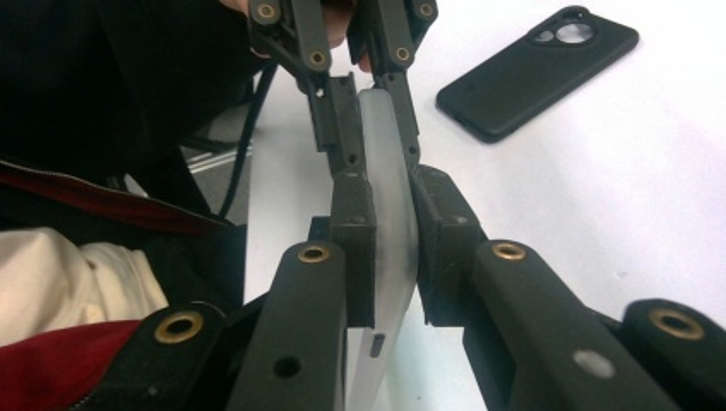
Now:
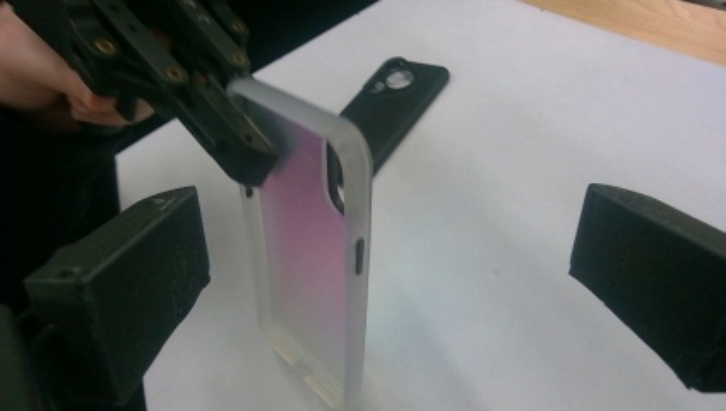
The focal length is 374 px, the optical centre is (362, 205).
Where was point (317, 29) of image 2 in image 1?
out of view
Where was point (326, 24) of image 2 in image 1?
out of view
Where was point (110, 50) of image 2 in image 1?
moved
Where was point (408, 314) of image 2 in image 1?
hidden
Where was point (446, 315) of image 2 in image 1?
hidden
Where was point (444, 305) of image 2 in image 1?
hidden
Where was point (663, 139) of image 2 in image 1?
out of view
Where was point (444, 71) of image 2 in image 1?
[633, 34]
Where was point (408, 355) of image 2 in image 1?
hidden
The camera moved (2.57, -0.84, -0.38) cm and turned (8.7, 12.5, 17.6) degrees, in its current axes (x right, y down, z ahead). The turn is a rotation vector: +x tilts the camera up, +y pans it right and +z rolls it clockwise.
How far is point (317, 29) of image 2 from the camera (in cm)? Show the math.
Same point in image 1: out of view, so can't triangulate
Estimated depth ≈ 54.9 cm
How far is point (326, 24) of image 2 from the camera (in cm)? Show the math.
Same point in image 1: out of view, so can't triangulate
Estimated depth ≈ 55.2 cm
